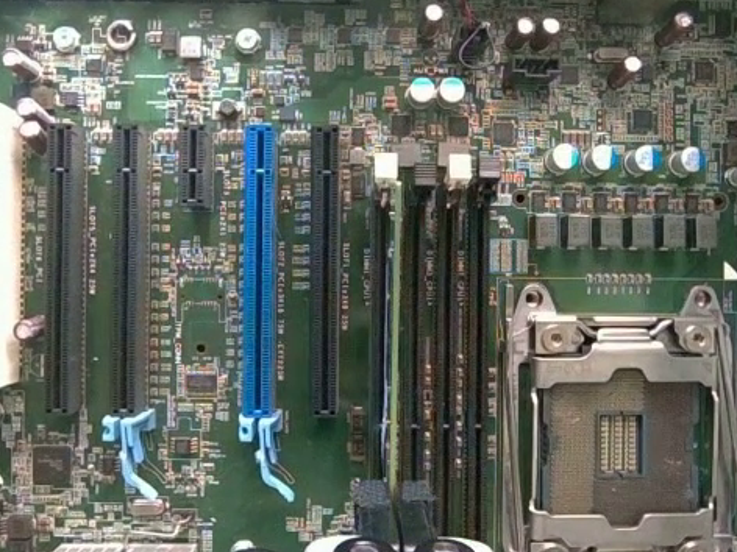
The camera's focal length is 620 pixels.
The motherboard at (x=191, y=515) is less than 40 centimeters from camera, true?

yes

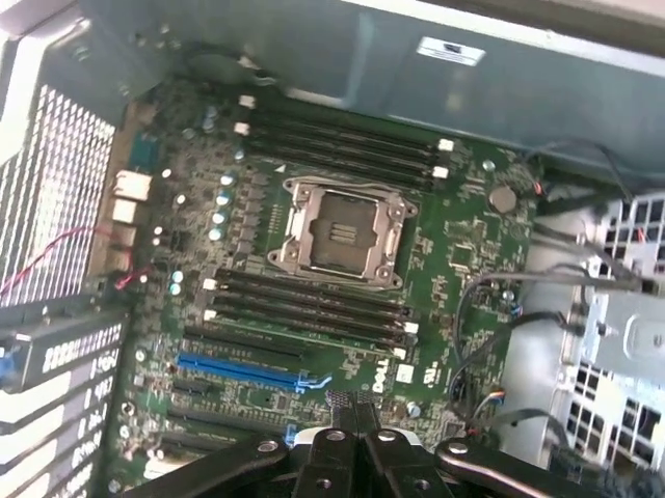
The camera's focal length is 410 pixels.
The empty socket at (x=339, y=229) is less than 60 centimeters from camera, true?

yes

